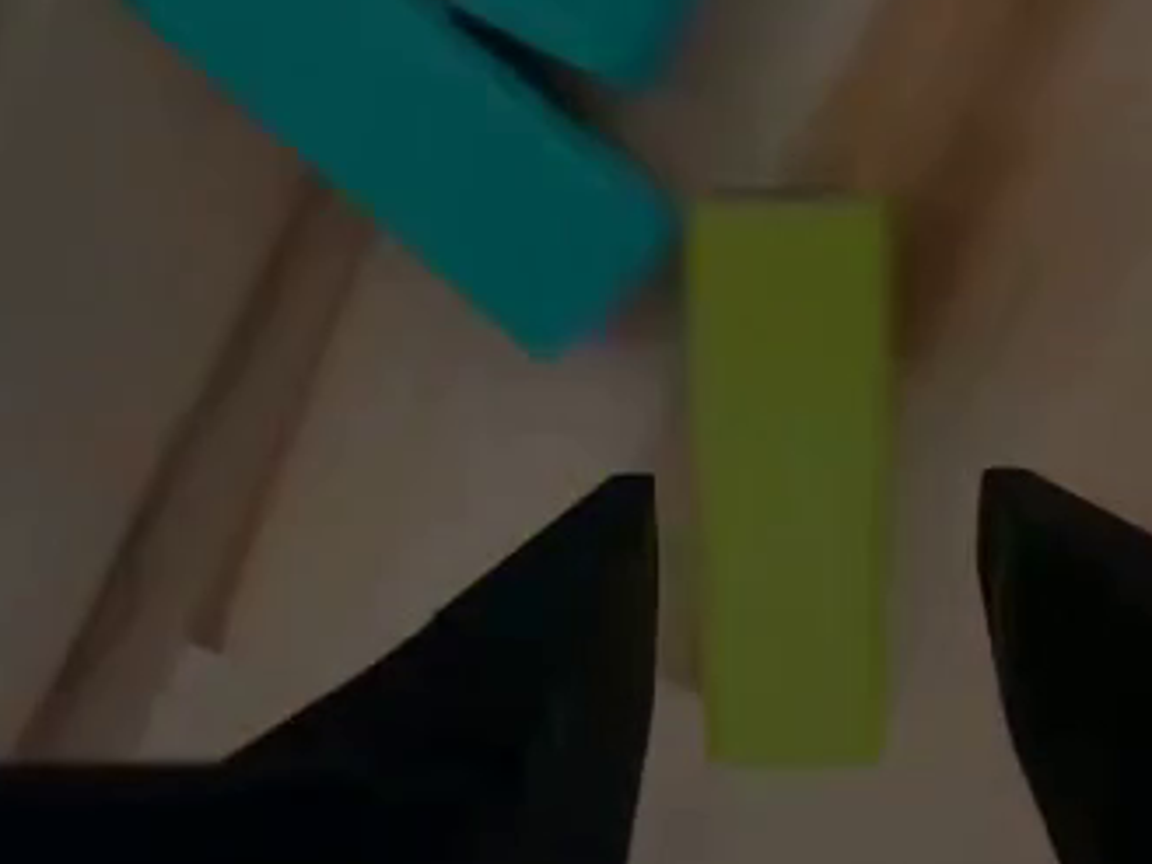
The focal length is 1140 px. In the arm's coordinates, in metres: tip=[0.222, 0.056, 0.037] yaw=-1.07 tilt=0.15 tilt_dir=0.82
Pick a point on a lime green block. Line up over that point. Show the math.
Lime green block: at (786, 473)
Spot straight below the gripper: (814, 441)
Gap right in the picture ≈ -0.003 m
Gap up in the picture ≈ -0.004 m
Picture right, in the arm's axes = (cos(yaw), sin(yaw)) = (cos(-1.07), sin(-1.07)) = (0.480, -0.877)
Picture up, in the arm's axes = (-sin(yaw), cos(yaw)) = (0.877, 0.480)
Move = gap right × picture right + gap up × picture up = -0.003 × (0.480, -0.877) + (-0.004) × (0.877, 0.480) = (-0.005, 0.001) m
New position = tip + move = (0.222, 0.056) + (-0.005, 0.001) = (0.217, 0.057) m
Distance to move = √((-0.005)² + 0.001²) = 0.005 m
Lined up to begin with (within 0.02 m)? 0.005 < 0.02, so yes
